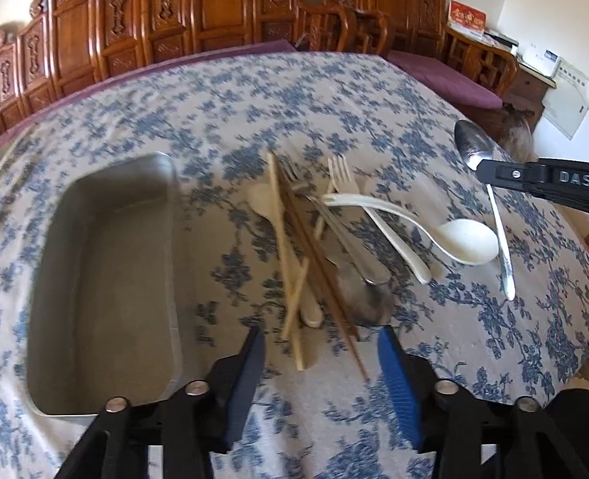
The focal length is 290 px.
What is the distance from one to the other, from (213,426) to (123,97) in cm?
62.5

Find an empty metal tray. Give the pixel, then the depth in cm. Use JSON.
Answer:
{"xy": [104, 270], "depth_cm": 21.5}

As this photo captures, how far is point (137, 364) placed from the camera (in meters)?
0.17

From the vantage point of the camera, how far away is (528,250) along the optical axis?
0.24 m

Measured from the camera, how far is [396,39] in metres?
1.15

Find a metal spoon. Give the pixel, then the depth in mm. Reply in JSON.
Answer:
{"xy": [471, 144], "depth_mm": 181}

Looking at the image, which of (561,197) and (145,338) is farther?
(145,338)

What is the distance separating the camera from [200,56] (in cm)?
97.3

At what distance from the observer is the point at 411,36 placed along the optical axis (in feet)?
3.73

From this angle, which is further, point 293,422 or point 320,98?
point 320,98

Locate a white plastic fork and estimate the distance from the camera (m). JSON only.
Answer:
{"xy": [347, 177], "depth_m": 0.294}

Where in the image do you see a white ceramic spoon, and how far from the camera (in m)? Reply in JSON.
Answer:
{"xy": [462, 242], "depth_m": 0.235}

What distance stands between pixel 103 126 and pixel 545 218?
0.70m

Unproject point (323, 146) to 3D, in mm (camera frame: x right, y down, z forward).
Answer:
(33, -113, 333)

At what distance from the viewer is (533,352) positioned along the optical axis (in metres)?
0.17

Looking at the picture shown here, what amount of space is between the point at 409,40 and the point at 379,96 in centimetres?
114.3

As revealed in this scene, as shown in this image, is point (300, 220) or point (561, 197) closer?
point (561, 197)

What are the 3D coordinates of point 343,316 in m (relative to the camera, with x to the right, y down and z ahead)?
(0.035, 0.055, 0.198)

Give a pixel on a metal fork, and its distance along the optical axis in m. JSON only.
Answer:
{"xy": [337, 233], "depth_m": 0.228}

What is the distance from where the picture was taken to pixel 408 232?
252mm

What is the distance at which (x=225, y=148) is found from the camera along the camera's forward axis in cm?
32.6

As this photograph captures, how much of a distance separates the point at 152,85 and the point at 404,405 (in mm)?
659
